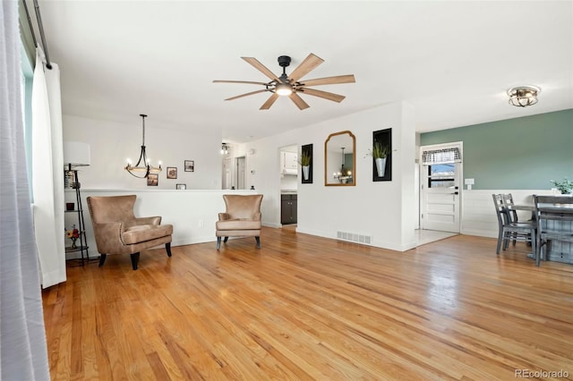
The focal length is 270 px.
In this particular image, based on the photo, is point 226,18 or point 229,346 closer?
point 229,346

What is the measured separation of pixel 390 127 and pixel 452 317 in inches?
131

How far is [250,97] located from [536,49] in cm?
356

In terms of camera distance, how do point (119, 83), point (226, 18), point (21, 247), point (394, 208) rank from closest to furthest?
point (21, 247) < point (226, 18) < point (119, 83) < point (394, 208)

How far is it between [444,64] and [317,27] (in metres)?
1.76

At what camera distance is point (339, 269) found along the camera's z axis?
11.4 ft

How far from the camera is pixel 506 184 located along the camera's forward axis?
5566mm

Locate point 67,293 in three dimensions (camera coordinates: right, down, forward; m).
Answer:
(-2.20, 1.04, 2.68)

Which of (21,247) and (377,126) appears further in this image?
(377,126)

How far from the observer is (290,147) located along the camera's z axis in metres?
7.39

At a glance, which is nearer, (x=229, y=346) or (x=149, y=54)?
(x=229, y=346)

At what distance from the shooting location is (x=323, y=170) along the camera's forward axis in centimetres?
591

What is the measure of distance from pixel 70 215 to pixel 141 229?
1.29m

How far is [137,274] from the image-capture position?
3.28 metres

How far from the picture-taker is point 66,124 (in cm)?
543

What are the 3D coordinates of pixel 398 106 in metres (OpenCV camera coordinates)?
(1.90, -1.42, 4.50)

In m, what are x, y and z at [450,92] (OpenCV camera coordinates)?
(2.52, -1.51, 4.09)

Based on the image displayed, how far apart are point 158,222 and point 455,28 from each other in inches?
178

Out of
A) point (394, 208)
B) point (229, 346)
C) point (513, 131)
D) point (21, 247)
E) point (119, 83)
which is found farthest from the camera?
point (513, 131)

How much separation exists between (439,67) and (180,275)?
13.2 feet

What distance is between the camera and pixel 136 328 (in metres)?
2.00

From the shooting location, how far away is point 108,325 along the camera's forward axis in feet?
6.73

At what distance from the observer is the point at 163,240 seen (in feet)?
12.9
